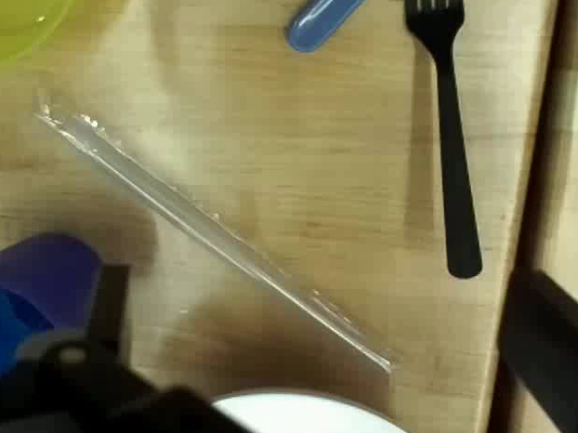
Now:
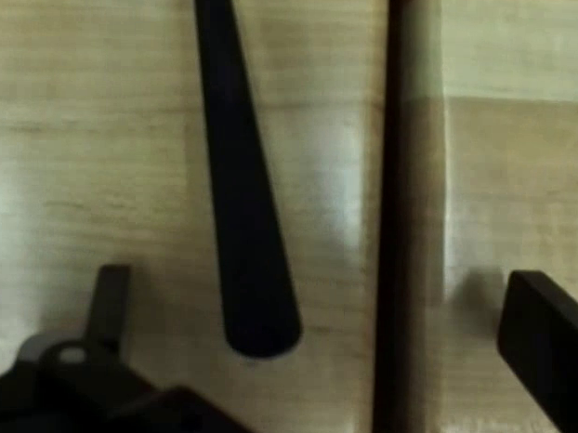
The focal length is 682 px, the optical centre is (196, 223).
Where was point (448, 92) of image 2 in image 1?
[575, 127]
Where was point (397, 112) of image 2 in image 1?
[542, 138]
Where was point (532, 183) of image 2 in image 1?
out of view
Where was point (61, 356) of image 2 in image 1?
on the gripper
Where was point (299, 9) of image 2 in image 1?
[492, 83]
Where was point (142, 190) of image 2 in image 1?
[399, 180]
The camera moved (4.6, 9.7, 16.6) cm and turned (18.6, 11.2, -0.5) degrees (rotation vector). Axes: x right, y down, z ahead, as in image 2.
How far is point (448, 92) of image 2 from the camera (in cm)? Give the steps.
Match in image 1: (575, 127)
Lens distortion: small
Without the rotation = (575, 127) rotated by (-18.6, -11.2, 0.5) degrees = (417, 352)
Disparity in y = 352 - 92 = 260 px
Pixels from centre = 352 - 223 = 129 px
Depth = (focal length * move down - pixels from centre * move ahead) / disparity = (682 * 9.7 - 129 * 16.6) / 260 = (6615.4 - 2141.4) / 260 = 4474 / 260 = 17.2 cm
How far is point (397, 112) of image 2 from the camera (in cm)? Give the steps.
Match in image 1: (542, 138)
Lens distortion: small
Without the rotation = (542, 138) rotated by (-18.6, -11.2, 0.5) degrees = (390, 363)
Disparity in y = 363 - 112 = 251 px
Pixels from centre = 363 - 223 = 140 px
Depth = (focal length * move down - pixels from centre * move ahead) / disparity = (682 * 9.7 - 140 * 16.6) / 251 = (6615.4 - 2324) / 251 = 4291.4 / 251 = 17.1 cm
